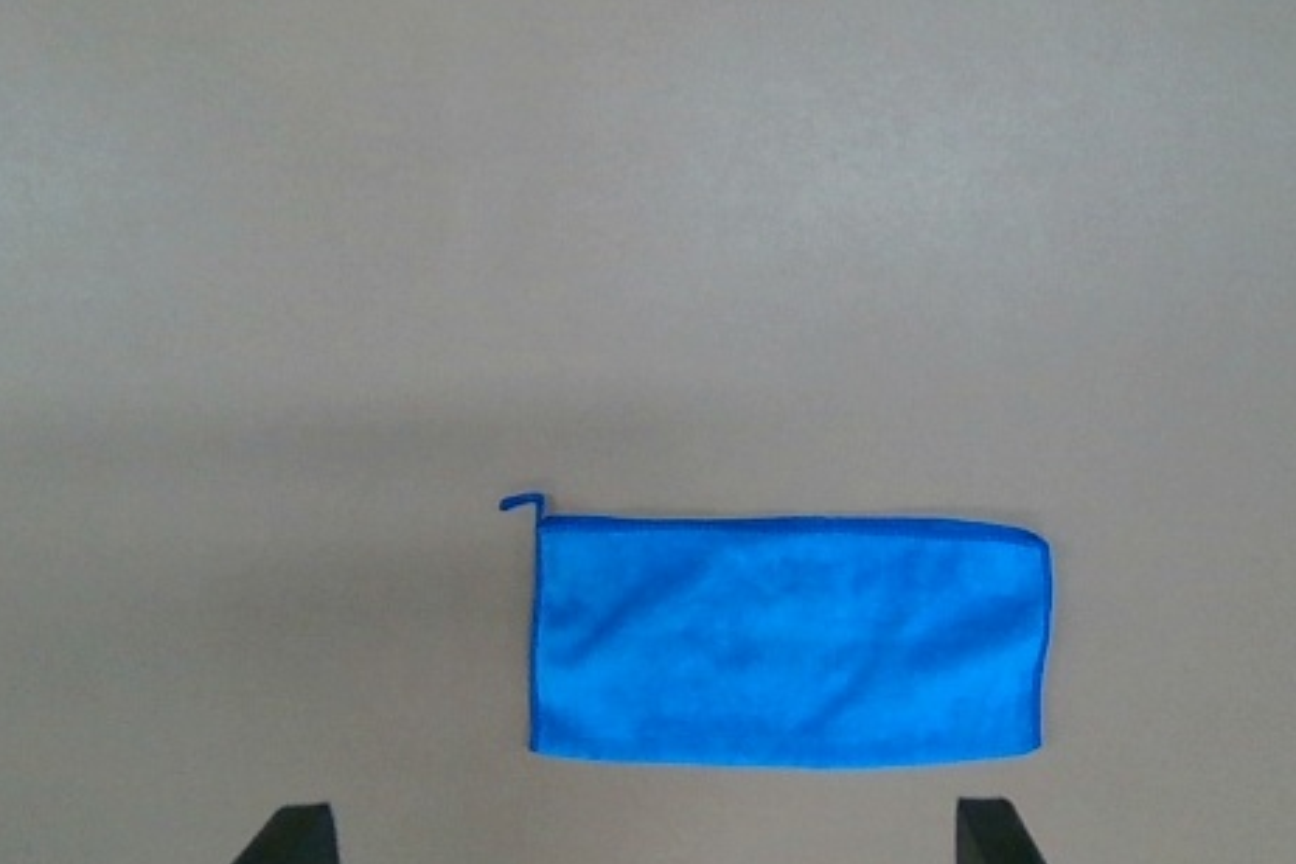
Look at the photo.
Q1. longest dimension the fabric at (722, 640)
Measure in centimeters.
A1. 30.0 cm

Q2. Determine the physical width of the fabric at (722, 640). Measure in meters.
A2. 0.149 m

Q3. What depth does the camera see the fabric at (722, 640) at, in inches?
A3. 25.0 in

